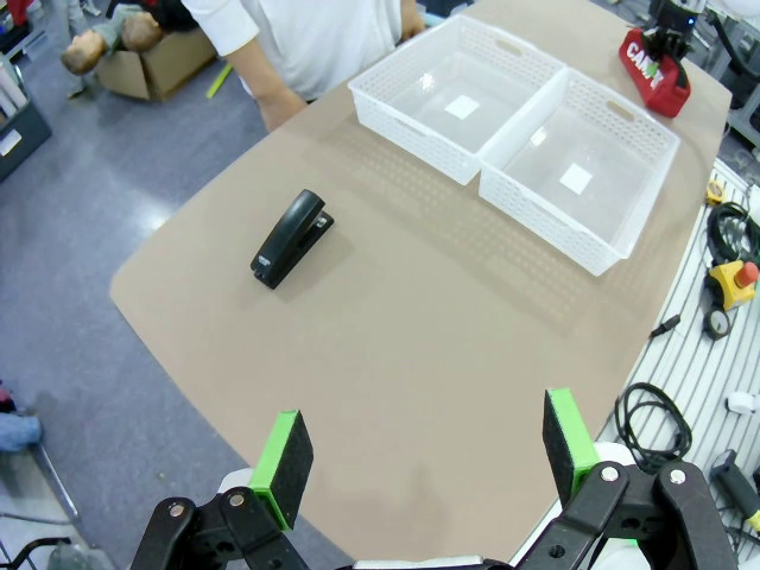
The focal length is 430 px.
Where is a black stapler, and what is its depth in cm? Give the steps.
Location: (304, 222)
Opposite edges: (256, 278), (322, 201)
Size in pixels = sqrt((322 - 256)^2 + (278 - 201)^2) = 101 px
Physical size: about 11.7 cm
Depth = focal length * physical size / size in pixels = 430 * 11.7 / 101 = 49.8 cm
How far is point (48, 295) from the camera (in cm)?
152.0
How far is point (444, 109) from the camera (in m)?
0.63
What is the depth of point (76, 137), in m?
1.93
